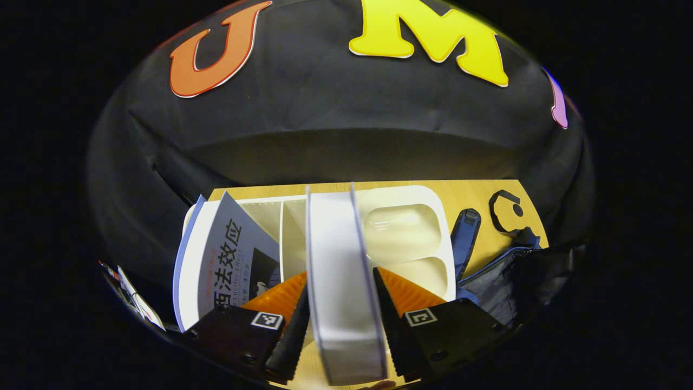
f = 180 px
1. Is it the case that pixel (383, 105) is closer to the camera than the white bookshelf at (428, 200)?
No
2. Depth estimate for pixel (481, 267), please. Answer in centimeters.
26.8
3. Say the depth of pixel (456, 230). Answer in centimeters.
33.8
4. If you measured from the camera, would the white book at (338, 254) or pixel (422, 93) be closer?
white book at (338, 254)
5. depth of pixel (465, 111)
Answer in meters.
0.274
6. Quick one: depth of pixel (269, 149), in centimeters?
36.9
